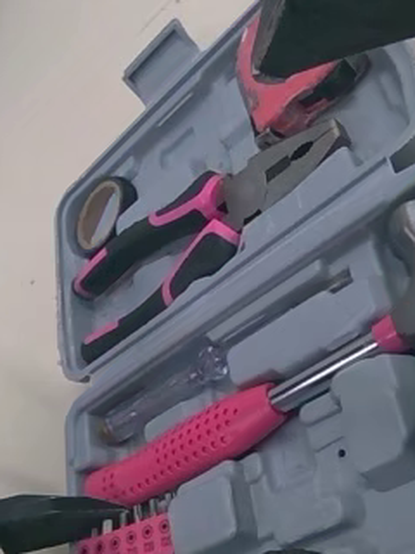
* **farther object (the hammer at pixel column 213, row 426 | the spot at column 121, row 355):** spot at column 121, row 355
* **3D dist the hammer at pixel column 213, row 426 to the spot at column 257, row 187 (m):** 0.098
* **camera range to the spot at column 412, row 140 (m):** 0.235
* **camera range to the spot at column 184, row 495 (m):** 0.241
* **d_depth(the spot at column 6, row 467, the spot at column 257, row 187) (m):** 0.097
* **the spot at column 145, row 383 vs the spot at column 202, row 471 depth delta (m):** 0.038
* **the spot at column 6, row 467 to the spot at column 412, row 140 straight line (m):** 0.279
